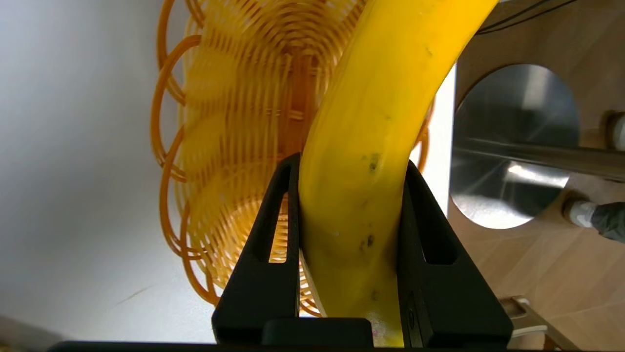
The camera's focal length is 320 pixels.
Q: Estimate depth: the banana at pixel (371, 147). (Unit: mm) Roughly is fine. Write numbers in words.
A: Eighty-one millimetres.
Q: What's the camera depth reading for the spot at (299, 34)? (Unit: mm) Roughly is fine. Write numbers in words.
A: One hundred sixty-four millimetres.
Q: What is the distance between the camera and the spot at (260, 75)? (Unit: mm) Roughly is fine. Write numbers in words.
A: One hundred sixty-five millimetres.
Q: Give me the depth of the spot at (580, 157). (Unit: mm) Roughly is fine. Write numbers in words.
A: Eight hundred sixty-two millimetres.
